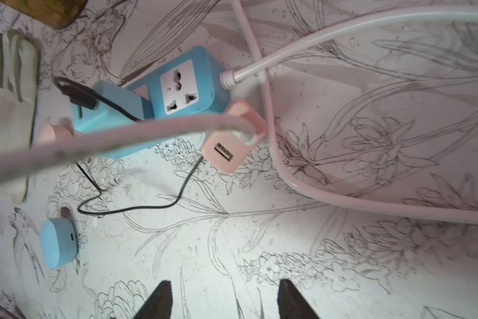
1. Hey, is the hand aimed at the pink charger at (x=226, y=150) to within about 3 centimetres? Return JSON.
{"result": false}
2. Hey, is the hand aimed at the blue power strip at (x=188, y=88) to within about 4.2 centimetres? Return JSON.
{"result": false}
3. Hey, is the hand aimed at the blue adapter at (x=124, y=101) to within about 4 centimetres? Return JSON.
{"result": false}
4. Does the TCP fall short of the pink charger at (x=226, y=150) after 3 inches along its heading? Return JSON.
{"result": false}
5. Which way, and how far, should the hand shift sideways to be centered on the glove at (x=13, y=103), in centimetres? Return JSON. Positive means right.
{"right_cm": -34.7}
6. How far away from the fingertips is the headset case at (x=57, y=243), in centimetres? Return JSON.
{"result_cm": 26.1}
